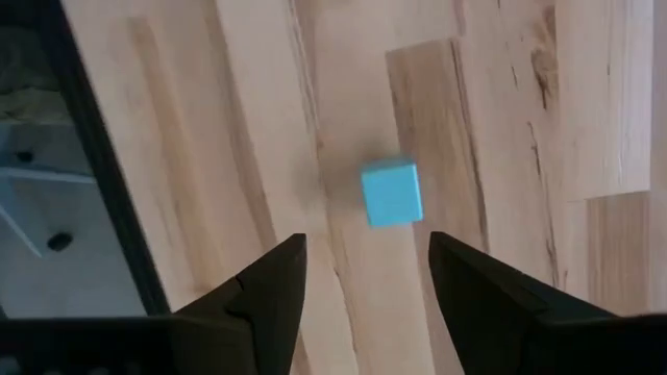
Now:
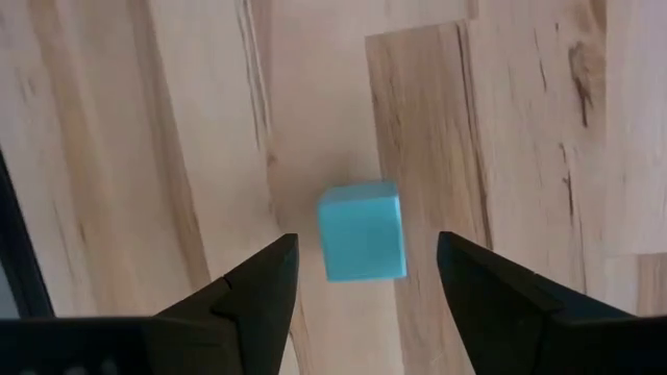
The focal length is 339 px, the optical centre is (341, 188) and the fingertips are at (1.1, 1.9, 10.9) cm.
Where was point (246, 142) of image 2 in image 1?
[300, 134]
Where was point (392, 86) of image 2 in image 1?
[406, 89]
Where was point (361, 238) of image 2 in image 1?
[390, 195]
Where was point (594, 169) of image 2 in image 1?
[553, 138]
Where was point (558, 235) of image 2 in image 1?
[530, 187]
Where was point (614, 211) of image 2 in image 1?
[569, 168]
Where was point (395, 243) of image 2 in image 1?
[414, 197]
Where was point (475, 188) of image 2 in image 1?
[469, 156]
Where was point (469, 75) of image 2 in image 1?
[461, 78]
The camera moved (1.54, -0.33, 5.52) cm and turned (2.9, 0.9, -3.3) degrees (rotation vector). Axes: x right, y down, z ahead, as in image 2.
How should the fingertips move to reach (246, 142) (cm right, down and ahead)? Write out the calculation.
Same point in image 1: (300, 134)
Lens distortion: small
Corrected for the turn = (300, 134) rotated by (-2.9, -0.9, 3.3) degrees = (298, 149)
Disparity in x = 298 − 246 = 52 px
Pixels from centre = 298 − 341 = -43 px
Depth = (focal length × move right − pixels from centre × move ahead) / disparity = (339 × 1.54 − (-43) × 5.52) / 52 = (522.06 − (-237.36)) / 52 = 759.42 / 52 = 14.6 cm
Right of the camera = (x − centre x) × depth / focal length = (246 − 341) × 14.6 / 339 = -4.1 cm
Down from the camera = (y − centre y) × depth / focal length = (142 − 188) × 14.6 / 339 = -2.0 cm
From the fingertips = (right, down, depth) − fingertips = (-4.1, -2.0, 14.6) − (1.1, 1.9, 10.9) = (-5.2, -3.9, 3.7) cm
Would the fingertips close on that exact spot? no
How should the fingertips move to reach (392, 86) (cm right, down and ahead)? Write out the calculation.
Same point in image 1: (406, 89)
Lens distortion: small
Corrected for the turn = (406, 89) rotated by (-2.9, -0.9, 3.3) degrees = (405, 111)
Disparity in y = 111 − 86 = 25 px
Pixels from centre = 111 − 188 = -77 px
Depth = (focal length × move down − pixels from centre × move ahead) / disparity = (339 × (-0.33) − (-77) × 5.52) / 25 = (-111.87 − (-425.04)) / 25 = 313.17 / 25 = 12.5 cm
Right of the camera = (x − centre x) × depth / focal length = (392 − 341) × 12.5 / 339 = 1.9 cm
Down from the camera = (y − centre y) × depth / focal length = (86 − 188) × 12.5 / 339 = -3.8 cm
From the fingertips = (right, down, depth) − fingertips = (1.9, -3.8, 12.5) − (1.1, 1.9, 10.9) = (0.8, -5.7, 1.6) cm
Would the fingertips close on that exact spot? no
